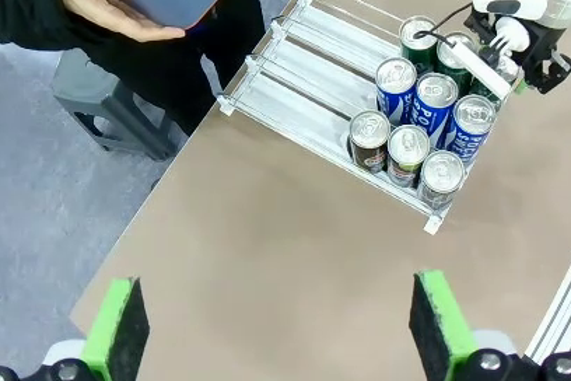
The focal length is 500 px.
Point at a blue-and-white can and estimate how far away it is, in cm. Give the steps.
Location: (470, 122)
Opposite edges: (450, 116), (486, 136)
Size in the image = sqrt((486 - 450)^2 + (136 - 116)^2) = 41 px
Physical size: about 4.9 cm
Distance from the camera = focal length * physical size / size in the image = 500 * 4.9 / 41 = 59.8 cm
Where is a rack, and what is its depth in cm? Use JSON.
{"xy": [302, 87], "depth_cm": 77.8}
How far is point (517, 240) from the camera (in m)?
0.639
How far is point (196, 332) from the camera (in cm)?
67.7
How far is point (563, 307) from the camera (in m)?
0.702
